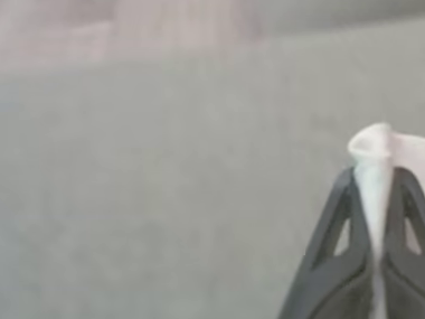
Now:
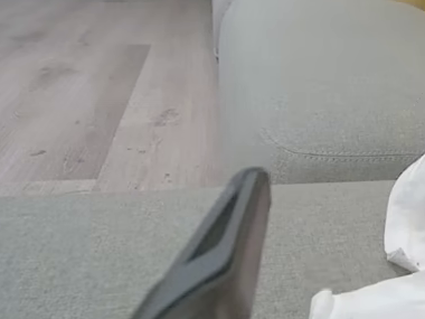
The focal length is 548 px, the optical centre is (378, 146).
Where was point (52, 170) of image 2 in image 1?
[61, 15]
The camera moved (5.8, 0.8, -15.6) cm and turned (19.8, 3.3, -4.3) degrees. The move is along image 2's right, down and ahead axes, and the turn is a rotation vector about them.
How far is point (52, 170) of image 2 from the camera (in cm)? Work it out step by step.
Same point in image 1: (61, 15)
Lens distortion: too large to triangulate
Depth ≈ 117.1 cm
